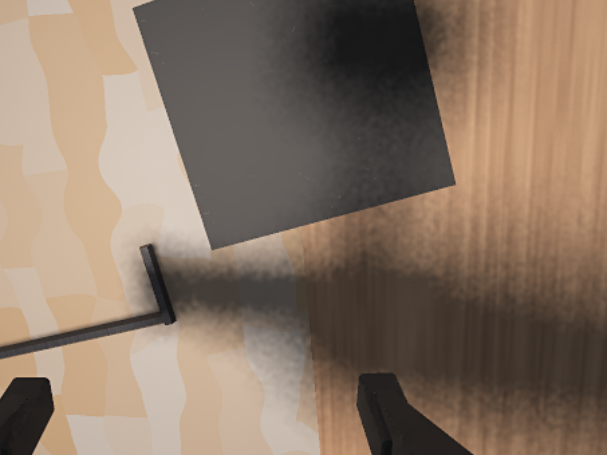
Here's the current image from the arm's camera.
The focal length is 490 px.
1. Can you tell how far the tile located at (x=299, y=86) is from the camera?
about 16.1 centimeters
2. Can you tell how far the hex key located at (x=102, y=329) is from the camera?
about 18.3 centimeters
3. Can you tell how far the spot at (x=334, y=376) is from the camera?
about 19.4 centimeters
4. Can you tell how far the spot at (x=177, y=446) is from the camera?
about 20.2 centimeters
